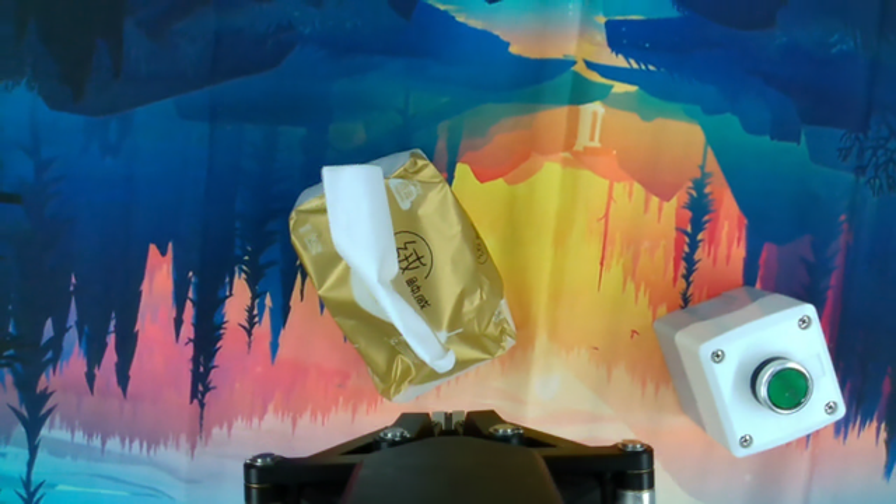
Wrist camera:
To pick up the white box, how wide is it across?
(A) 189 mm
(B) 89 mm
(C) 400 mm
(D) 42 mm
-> B
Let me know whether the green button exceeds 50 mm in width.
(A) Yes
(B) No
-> B
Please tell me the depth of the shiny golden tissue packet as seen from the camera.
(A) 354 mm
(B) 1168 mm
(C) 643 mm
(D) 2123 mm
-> A
